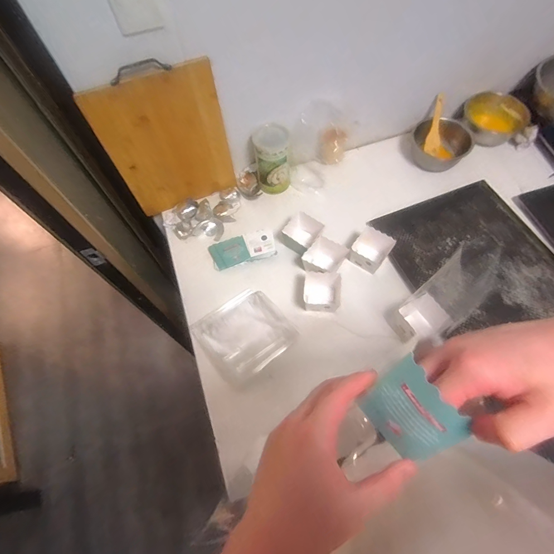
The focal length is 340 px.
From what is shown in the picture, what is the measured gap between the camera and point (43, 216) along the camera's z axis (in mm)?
631

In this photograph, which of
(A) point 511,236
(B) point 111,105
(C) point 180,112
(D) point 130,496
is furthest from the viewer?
(D) point 130,496

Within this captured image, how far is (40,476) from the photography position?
4.853ft

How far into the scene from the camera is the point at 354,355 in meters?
0.854

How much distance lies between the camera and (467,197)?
1033 millimetres

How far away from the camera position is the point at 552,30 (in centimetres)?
116.1

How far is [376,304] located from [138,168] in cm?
75.0

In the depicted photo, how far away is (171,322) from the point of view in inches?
47.82

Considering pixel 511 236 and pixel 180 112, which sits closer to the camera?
pixel 180 112

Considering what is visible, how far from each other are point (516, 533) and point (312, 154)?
0.978m

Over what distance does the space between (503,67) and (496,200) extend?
662 millimetres

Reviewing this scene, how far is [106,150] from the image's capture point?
0.841 m

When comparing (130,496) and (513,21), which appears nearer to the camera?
(513,21)

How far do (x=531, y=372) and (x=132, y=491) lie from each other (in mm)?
1714

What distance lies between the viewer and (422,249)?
968mm

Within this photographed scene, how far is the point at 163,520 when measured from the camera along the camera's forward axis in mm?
1419

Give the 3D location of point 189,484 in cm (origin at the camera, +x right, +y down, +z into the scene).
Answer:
(-39.7, 93.7, 151.9)

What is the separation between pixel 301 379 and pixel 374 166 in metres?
0.744

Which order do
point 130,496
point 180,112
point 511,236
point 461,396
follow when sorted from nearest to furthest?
1. point 461,396
2. point 180,112
3. point 511,236
4. point 130,496

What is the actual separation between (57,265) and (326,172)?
175.0 centimetres

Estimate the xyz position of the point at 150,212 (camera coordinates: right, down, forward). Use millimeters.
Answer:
(-400, -203, 1059)

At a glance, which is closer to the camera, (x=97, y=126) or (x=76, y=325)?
(x=97, y=126)

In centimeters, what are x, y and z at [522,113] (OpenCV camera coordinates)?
(81.0, -54.0, 110.8)
